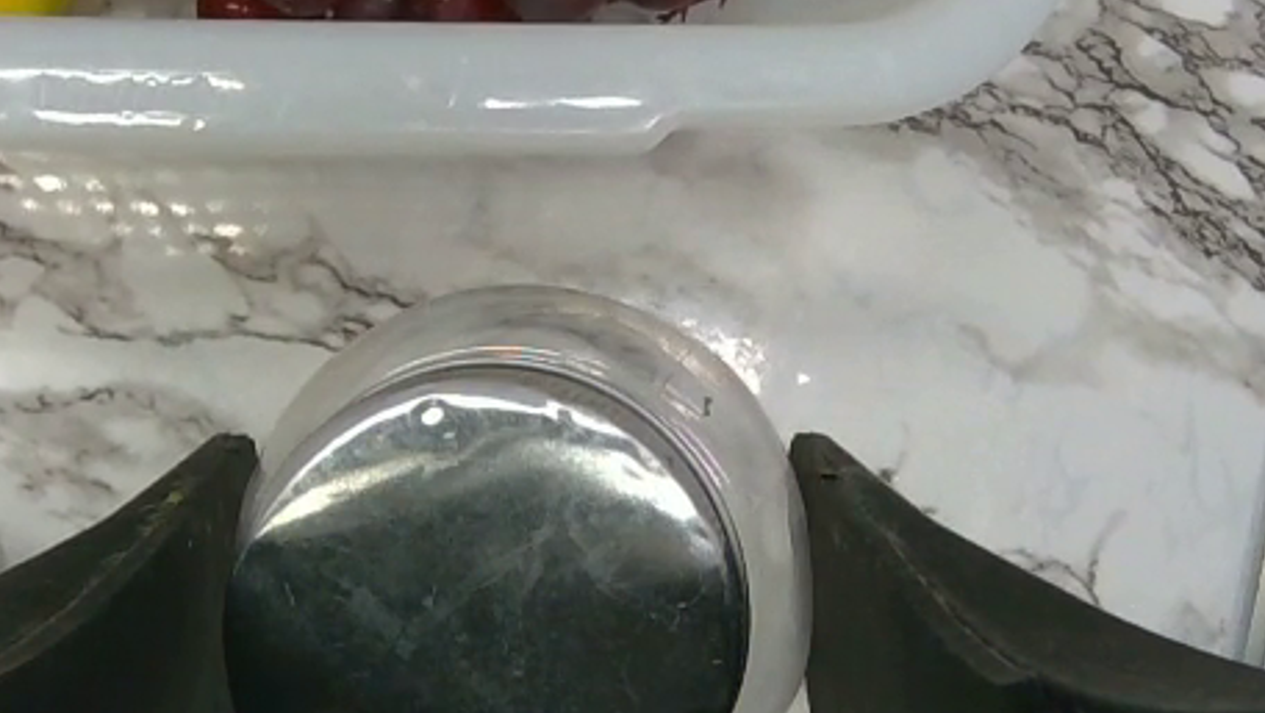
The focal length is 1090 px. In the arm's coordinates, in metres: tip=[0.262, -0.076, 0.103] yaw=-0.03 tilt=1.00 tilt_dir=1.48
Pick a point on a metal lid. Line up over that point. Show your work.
Metal lid: pixel (489, 620)
Where the gripper would land: (528, 466)
Offset right in the image ~ -0.006 m
Offset up in the image ~ -0.015 m
Image right, in the arm's axes = (cos(yaw), sin(yaw)) = (cos(-0.03), sin(-0.03)) = (1.000, -0.030)
Image up, in the arm's axes = (-sin(yaw), cos(yaw)) = (0.030, 1.000)
Move = offset right * image right + offset up * image up = -0.006 * (1.000, -0.030) + (-0.015) * (0.030, 1.000) = (-0.006, -0.015) m
Target = tip + move = (0.262, -0.076) + (-0.006, -0.015) = (0.256, -0.091) m
Length of the move = sqrt((-0.006)**2 + (-0.015)**2) = 0.016 m
Lined up already (within 0.02 m)? 0.016 < 0.02, so yes
